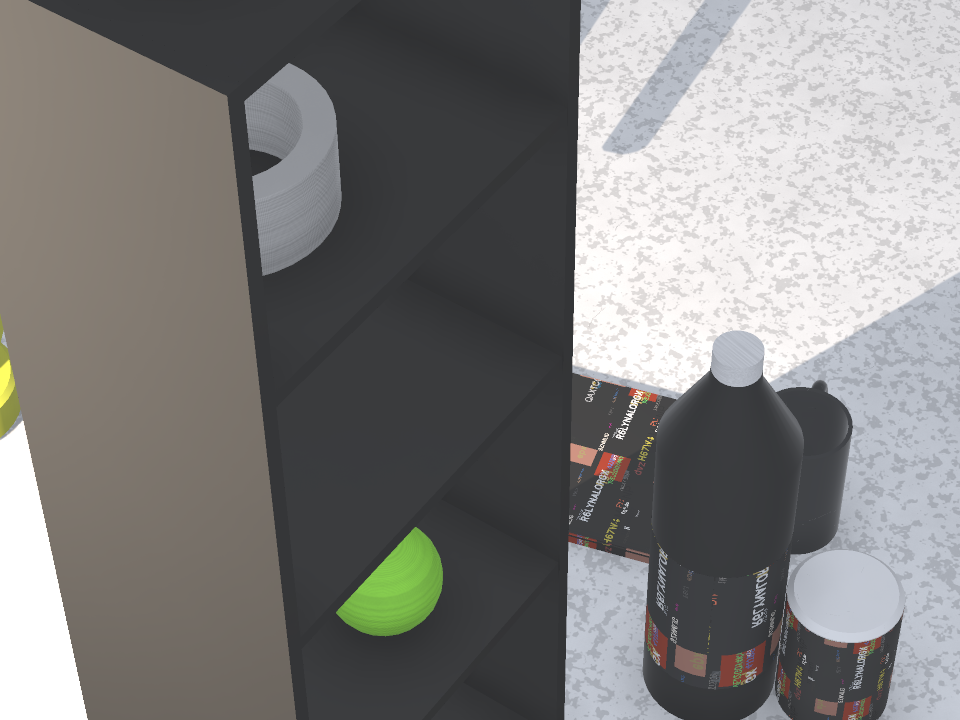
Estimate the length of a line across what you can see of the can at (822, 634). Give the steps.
Real size ≈ 7.2 cm
Edge pixels: (782, 629), (897, 644)
Size in the image = √((897 - 782)² + (644 - 629)²) = 116 px
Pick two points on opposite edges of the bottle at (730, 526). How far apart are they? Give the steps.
Real size ≈ 8.6 cm
Edge pixels: (651, 521), (793, 530)
Size in the image = √((793 - 651)² + (530 - 521)²) = 142 px
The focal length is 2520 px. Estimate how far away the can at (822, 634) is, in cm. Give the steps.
Depth = focal length × real size / size in the image = 2520 × 7.2 / 116 = 156.4 cm
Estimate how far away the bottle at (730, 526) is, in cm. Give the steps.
Depth = focal length × real size / size in the image = 2520 × 8.6 / 142 = 152.6 cm
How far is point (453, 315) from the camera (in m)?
1.390
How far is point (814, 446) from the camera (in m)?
1.747
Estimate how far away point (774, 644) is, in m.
1.615
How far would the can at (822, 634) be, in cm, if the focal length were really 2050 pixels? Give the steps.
Depth = focal length × real size / size in the image = 2050 × 7.2 / 116 = 127.2 cm
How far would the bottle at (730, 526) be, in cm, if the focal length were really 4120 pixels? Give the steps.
Depth = focal length × real size / size in the image = 4120 × 8.6 / 142 = 249.5 cm
